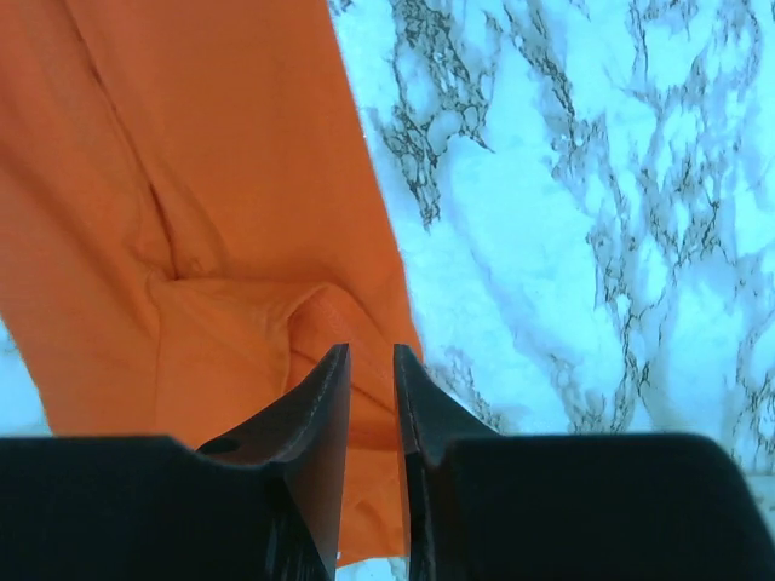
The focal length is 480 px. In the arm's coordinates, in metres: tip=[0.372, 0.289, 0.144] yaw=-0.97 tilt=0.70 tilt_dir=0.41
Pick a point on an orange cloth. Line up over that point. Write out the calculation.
Orange cloth: pixel (197, 239)
Going straight down, the gripper lands at: (346, 289)
Gap right in the picture ≈ -0.080 m
Gap up in the picture ≈ 0.029 m
Picture right, in the arm's axes = (cos(yaw), sin(yaw)) = (cos(-0.97), sin(-0.97)) = (0.565, -0.825)
Picture up, in the arm's axes = (-sin(yaw), cos(yaw)) = (0.825, 0.565)
Move = gap right × picture right + gap up × picture up = -0.080 × (0.565, -0.825) + 0.029 × (0.825, 0.565) = (-0.021, 0.082) m
Target = tip + move = (0.372, 0.289) + (-0.021, 0.082) = (0.351, 0.371) m
Length of the move = √((-0.021)² + 0.082²) = 0.085 m
Lined up already (within 0.02 m)? 0.085 ≥ 0.02, so no
